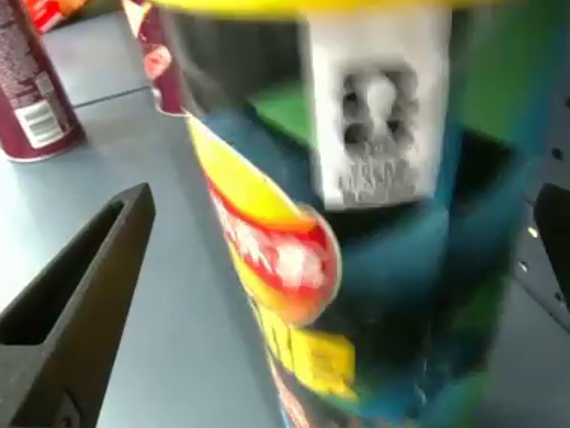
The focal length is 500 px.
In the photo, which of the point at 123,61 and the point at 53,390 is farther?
the point at 123,61

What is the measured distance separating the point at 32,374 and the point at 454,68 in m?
0.07

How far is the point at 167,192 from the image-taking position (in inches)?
14.15

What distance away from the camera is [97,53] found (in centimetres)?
56.5

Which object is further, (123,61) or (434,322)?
(123,61)

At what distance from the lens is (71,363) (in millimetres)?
83

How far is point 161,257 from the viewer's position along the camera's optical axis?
1.022 ft

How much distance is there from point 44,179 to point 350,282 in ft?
1.19

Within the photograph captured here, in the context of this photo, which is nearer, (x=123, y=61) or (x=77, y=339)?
(x=77, y=339)

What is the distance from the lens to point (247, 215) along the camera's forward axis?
0.09m

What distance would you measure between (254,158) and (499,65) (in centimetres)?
3.6

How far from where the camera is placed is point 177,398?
240 millimetres

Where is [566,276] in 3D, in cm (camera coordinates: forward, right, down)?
(10.6, 6.1, 1.3)

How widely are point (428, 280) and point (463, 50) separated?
41 millimetres

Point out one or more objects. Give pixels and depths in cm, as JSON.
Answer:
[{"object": "can", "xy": [383, 250], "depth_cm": 8.0}]

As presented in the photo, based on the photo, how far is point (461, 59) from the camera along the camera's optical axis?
61mm

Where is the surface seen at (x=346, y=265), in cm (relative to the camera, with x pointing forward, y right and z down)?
(8.2, 1.0, 0.9)

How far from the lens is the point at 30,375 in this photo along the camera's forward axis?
0.07 metres
